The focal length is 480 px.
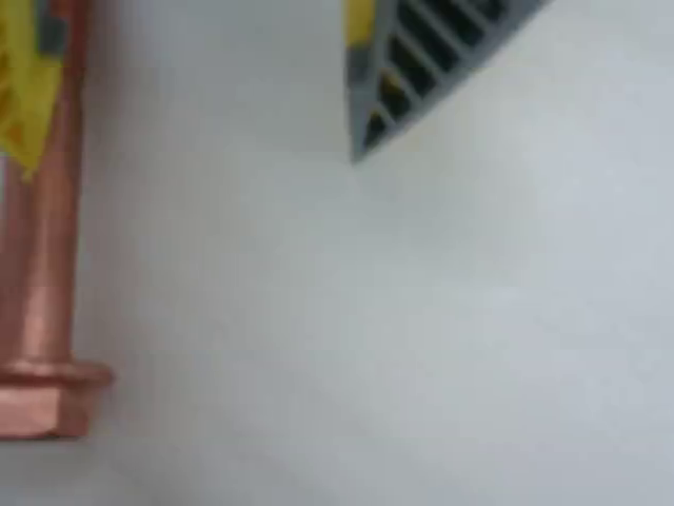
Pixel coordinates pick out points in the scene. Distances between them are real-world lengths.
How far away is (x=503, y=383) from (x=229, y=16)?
0.431ft

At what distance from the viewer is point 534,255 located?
148 millimetres

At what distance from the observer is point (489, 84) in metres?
0.14

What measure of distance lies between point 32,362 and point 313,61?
100mm

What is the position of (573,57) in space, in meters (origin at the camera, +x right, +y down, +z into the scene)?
(0.077, -0.059, 0.149)

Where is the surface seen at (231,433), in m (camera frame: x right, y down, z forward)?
(-0.026, 0.051, 0.130)

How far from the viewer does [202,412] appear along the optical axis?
0.422 ft

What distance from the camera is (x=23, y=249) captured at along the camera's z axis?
107 mm

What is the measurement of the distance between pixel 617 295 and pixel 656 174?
0.137ft

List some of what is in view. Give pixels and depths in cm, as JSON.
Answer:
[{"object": "copper-coloured flanged metal bolt", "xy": [39, 265], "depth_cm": 10.8}]

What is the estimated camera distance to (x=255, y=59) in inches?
5.08

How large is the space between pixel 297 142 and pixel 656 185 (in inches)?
4.67

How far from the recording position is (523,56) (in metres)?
0.14

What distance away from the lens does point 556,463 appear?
0.15m

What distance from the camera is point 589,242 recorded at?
0.15 meters
